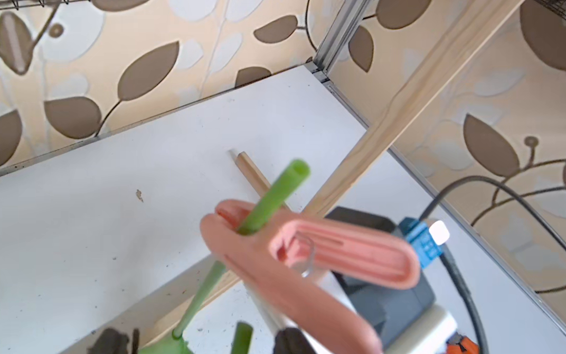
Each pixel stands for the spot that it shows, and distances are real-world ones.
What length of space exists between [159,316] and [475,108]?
0.59 metres

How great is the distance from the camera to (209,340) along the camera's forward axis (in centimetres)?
41.4

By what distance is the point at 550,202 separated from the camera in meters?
0.66

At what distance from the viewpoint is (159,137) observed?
527mm

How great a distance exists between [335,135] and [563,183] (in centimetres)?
32.8

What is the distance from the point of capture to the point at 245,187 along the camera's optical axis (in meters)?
0.54

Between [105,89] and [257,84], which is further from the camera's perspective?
[257,84]

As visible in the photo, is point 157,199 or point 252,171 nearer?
point 157,199

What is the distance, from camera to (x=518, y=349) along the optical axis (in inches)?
22.82

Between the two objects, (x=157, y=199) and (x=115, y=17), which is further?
(x=157, y=199)

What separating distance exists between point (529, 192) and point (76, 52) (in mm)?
711

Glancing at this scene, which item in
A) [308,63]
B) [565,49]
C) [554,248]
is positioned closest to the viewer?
[565,49]

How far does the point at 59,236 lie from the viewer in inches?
15.60

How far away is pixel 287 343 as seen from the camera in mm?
91

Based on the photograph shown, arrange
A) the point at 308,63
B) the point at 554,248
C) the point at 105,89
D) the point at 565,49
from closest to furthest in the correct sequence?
the point at 105,89 < the point at 565,49 < the point at 554,248 < the point at 308,63

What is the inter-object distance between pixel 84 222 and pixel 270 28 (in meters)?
0.42

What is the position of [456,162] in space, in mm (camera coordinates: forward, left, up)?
(726, -300, 29)

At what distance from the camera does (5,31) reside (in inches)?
11.68

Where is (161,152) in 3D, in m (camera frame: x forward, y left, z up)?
(0.514, 0.186, 0.034)

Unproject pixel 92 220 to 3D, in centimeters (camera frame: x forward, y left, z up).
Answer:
(42.2, 24.7, -5.5)

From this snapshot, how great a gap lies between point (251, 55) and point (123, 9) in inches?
11.16

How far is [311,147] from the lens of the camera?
63.6cm

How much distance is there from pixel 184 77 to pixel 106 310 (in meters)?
0.34
